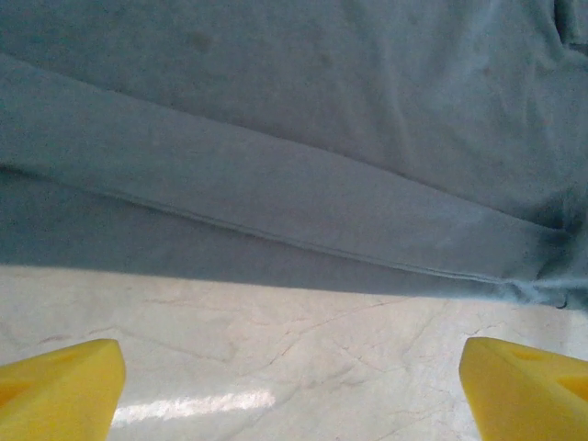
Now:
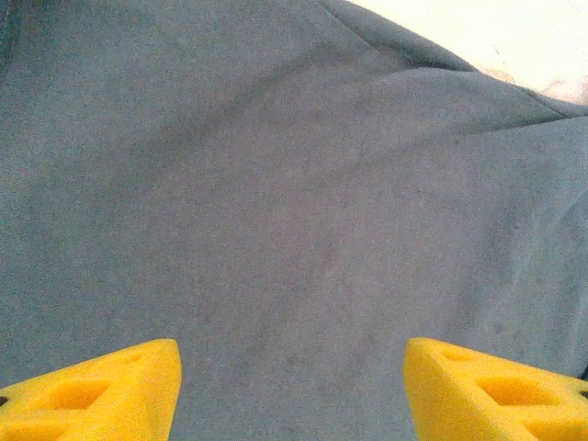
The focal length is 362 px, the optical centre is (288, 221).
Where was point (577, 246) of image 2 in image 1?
[483, 215]
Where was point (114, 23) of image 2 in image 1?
out of view
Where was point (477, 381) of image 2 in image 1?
on the gripper
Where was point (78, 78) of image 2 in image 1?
out of view
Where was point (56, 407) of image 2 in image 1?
on the gripper
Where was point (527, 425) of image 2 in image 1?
on the gripper
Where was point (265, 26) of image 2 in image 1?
out of view
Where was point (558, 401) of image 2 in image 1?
on the gripper
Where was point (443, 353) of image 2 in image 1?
on the gripper
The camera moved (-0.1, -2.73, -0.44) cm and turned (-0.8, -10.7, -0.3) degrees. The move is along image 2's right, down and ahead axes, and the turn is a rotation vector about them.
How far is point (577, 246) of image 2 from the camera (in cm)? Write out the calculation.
Same point in image 1: (483, 215)
Lens distortion: small
Without the rotation = (483, 215) rotated by (0.8, 10.7, 0.3) degrees = (581, 210)
Disparity in y = 210 - 246 = -36 px
Pixels from centre = 210 - 221 = -11 px
Depth = (focal length × move down - pixels from centre × move ahead) / disparity = (362 × (-2.73) - (-11) × (-0.44)) / (-36) = (-988.26 - 4.84) / (-36) = -993.1 / (-36) = 27.6 cm
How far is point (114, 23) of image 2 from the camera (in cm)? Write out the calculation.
Same point in image 1: out of view, so can't triangulate
Estimated depth ≈ 14.9 cm
